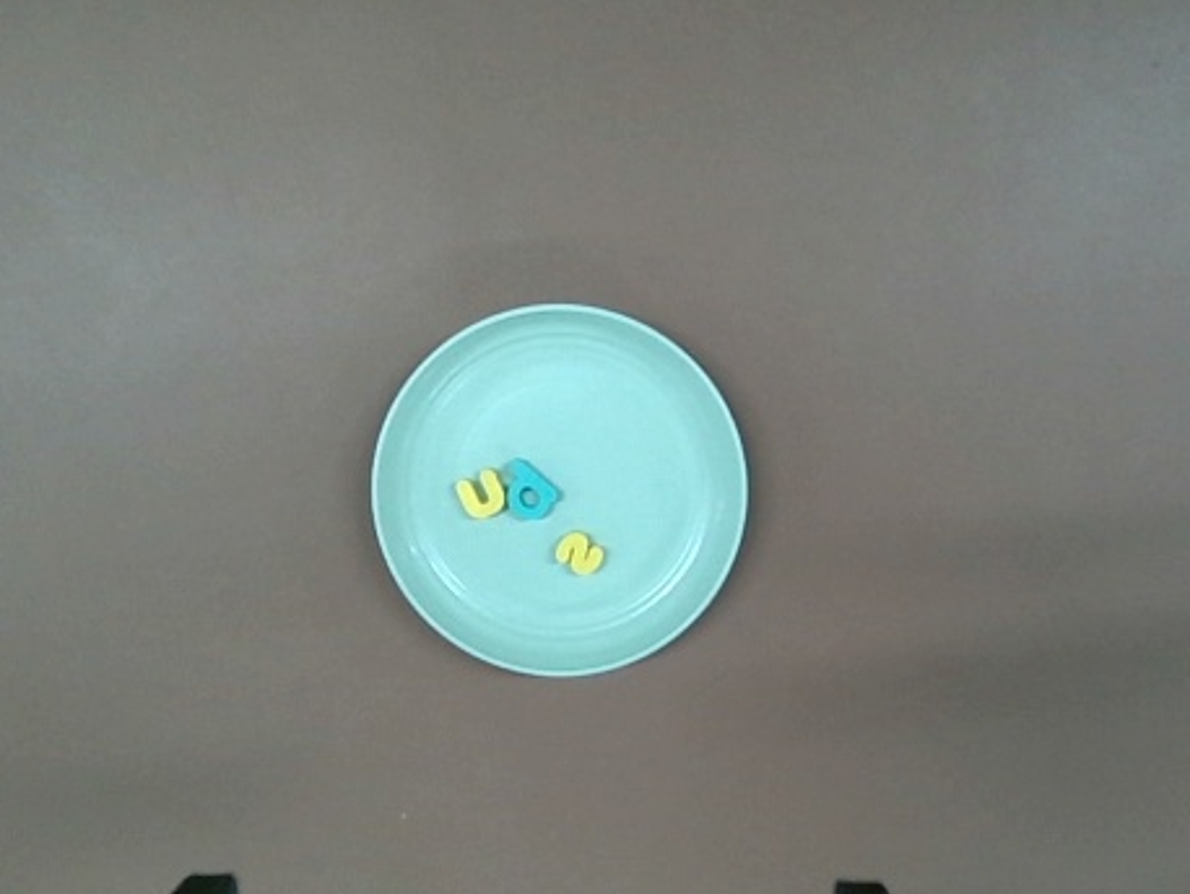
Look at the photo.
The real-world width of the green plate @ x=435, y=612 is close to 19.9 centimetres.
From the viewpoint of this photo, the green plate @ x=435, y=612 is 55.0 centimetres away.
